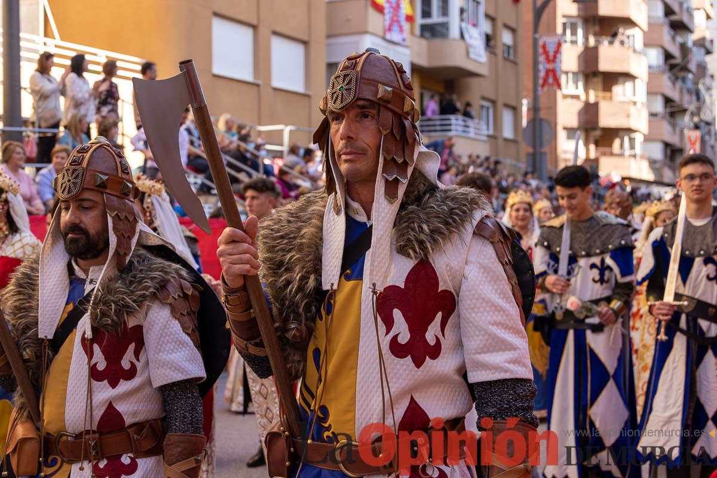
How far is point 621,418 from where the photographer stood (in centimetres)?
639

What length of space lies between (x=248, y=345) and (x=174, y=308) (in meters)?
0.65

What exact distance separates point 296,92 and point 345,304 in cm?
2037

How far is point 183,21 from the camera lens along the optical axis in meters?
19.3

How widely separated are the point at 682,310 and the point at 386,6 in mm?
21216

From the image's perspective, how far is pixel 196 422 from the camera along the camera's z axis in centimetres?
357

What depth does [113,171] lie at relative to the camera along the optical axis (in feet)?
12.3

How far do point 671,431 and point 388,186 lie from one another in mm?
3891

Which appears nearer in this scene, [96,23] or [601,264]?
[601,264]

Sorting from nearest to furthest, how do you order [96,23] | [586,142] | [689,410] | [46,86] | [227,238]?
1. [227,238]
2. [689,410]
3. [46,86]
4. [96,23]
5. [586,142]

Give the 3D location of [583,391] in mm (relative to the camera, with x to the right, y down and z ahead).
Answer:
(1654, 1122, 6414)

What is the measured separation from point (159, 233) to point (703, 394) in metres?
3.89

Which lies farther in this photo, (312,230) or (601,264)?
(601,264)

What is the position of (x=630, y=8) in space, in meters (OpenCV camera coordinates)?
(15.15, -12.86, 48.56)

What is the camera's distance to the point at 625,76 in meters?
50.3

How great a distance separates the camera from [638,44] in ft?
173

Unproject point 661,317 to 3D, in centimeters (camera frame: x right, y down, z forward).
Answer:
(207, 54, 594)

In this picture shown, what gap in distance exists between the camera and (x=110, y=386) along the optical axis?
3.53 meters

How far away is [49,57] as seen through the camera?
11.3 meters

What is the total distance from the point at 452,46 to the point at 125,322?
28085 mm

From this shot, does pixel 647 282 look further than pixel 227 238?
Yes

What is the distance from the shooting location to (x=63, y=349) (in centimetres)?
364

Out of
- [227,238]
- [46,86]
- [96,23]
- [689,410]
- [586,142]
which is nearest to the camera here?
[227,238]
